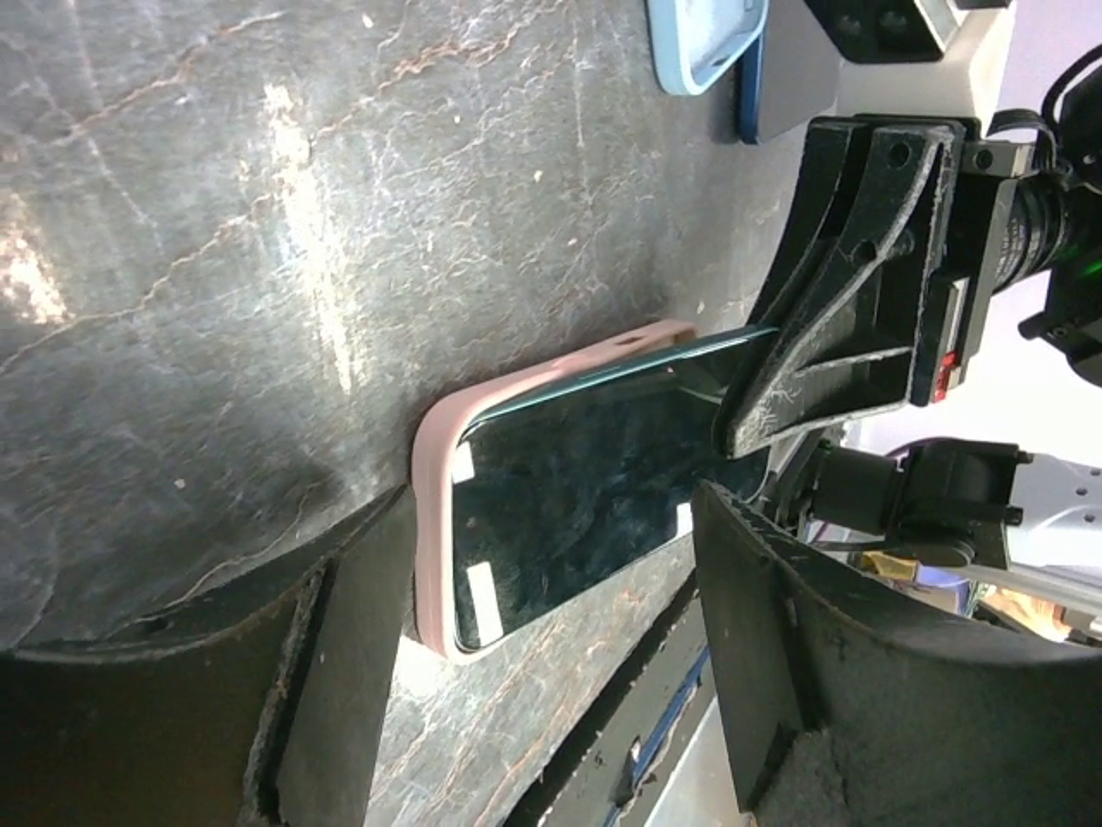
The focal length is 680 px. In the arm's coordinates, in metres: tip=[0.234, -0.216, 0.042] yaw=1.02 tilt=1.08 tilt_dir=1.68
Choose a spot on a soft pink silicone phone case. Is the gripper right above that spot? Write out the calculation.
Soft pink silicone phone case: at (445, 422)
Going straight down, the gripper lands at: (465, 475)
Gap right in the image ≈ -0.003 m
Gap up in the image ≈ 0.014 m
Image right, in the arm's axes = (cos(yaw), sin(yaw)) = (cos(1.02), sin(1.02)) = (0.523, 0.852)
Image up, in the arm's axes = (-sin(yaw), cos(yaw)) = (-0.852, 0.523)
Move = gap right × image right + gap up × image up = -0.003 × (0.523, 0.852) + 0.014 × (-0.852, 0.523) = (-0.013, 0.005) m
Target = tip + move = (0.234, -0.216) + (-0.013, 0.005) = (0.221, -0.211) m
Distance to move = √((-0.013)² + 0.005²) = 0.014 m
Lined up (within 0.02 m)? 0.014 < 0.02, so yes
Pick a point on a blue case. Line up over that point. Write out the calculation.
Blue case: at (698, 35)
Going straight down, the gripper lands at: (465, 475)
Gap right in the image ≈ 0.134 m
Gap up in the image ≈ 0.119 m
Image right, in the arm's axes = (cos(yaw), sin(yaw)) = (cos(1.02), sin(1.02)) = (0.523, 0.852)
Image up, in the arm's axes = (-sin(yaw), cos(yaw)) = (-0.852, 0.523)
Move = gap right × image right + gap up × image up = 0.134 × (0.523, 0.852) + 0.119 × (-0.852, 0.523) = (-0.031, 0.176) m
Target = tip + move = (0.234, -0.216) + (-0.031, 0.176) = (0.203, -0.040) m
Distance to move = √((-0.031)² + 0.176²) = 0.179 m
Lined up to begin with (within 0.02 m)? 0.179 ≥ 0.02, so no
